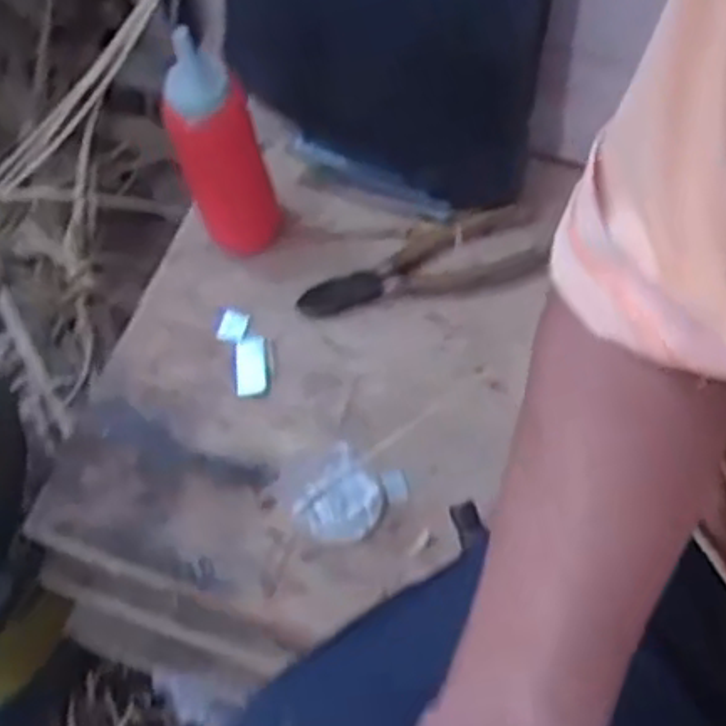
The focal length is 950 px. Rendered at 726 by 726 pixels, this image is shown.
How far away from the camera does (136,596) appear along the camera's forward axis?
2.066 feet

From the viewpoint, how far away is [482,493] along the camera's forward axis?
580 millimetres

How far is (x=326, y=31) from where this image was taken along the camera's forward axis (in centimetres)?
58.2

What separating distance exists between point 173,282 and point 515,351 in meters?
0.243

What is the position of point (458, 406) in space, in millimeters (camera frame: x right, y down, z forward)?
(61, 28, 602)

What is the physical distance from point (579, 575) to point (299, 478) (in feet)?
1.022

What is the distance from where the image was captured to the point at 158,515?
0.590m

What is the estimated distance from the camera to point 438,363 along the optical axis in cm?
62.1

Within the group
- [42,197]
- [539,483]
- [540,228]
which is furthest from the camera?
[42,197]

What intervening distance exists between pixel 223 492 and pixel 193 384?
0.259 ft

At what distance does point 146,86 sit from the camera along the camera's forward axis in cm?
118.8

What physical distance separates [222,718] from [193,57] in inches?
21.14

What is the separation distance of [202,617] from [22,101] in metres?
0.787

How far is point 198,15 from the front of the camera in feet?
2.852

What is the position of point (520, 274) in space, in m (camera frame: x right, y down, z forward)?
(0.106, -0.059, 0.640)

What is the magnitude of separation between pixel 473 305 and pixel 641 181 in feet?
1.037

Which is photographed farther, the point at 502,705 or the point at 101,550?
the point at 101,550

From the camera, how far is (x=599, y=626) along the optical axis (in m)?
0.296

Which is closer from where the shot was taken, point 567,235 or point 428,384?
point 567,235

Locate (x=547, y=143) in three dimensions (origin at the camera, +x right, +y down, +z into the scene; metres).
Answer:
(0.134, -0.159, 0.696)

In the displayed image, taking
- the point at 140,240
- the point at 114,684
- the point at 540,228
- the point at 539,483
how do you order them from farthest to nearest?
the point at 140,240
the point at 114,684
the point at 540,228
the point at 539,483

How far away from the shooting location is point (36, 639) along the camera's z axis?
28.61 inches

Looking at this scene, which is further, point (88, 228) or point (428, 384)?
point (88, 228)
